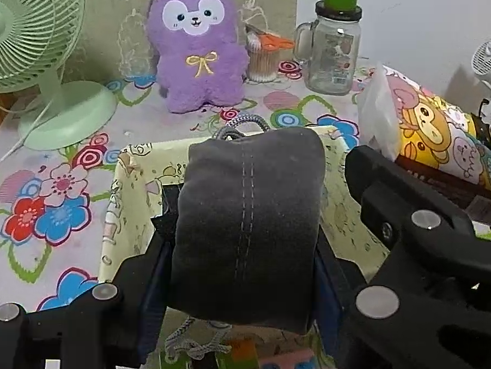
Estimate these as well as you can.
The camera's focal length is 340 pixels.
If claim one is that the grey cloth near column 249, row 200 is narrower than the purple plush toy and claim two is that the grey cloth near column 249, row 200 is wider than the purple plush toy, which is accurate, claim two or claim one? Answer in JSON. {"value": "claim one"}
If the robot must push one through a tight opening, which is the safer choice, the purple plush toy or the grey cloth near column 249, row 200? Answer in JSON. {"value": "the grey cloth"}
